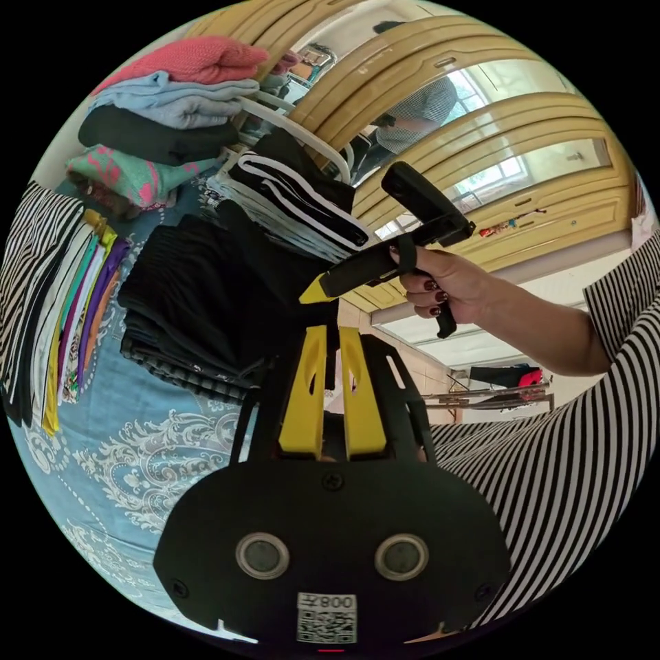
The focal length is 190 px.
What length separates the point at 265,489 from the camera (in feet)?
0.144

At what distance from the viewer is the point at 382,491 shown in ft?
0.143
